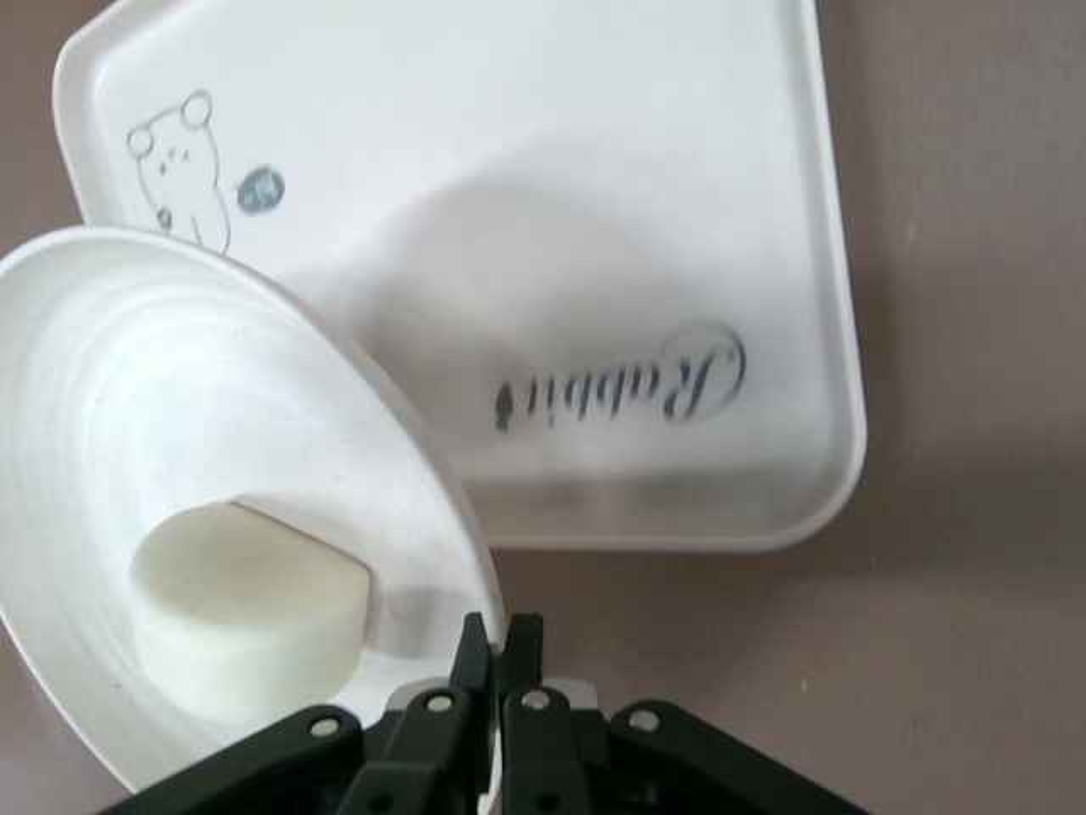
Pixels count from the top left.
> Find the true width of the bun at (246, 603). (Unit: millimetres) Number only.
63
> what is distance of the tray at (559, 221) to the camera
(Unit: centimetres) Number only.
20.1
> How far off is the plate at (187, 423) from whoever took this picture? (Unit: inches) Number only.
7.6
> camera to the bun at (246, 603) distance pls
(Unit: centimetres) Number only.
16.2
